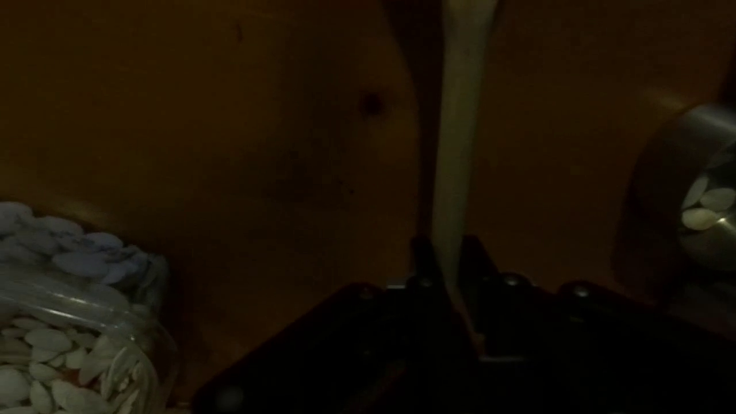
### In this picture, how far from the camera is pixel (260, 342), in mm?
239

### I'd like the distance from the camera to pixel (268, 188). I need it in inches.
7.7

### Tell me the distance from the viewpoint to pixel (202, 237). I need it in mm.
207

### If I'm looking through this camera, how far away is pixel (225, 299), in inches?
8.8

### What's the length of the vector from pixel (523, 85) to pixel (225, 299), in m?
0.180

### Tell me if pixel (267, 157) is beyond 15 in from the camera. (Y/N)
N

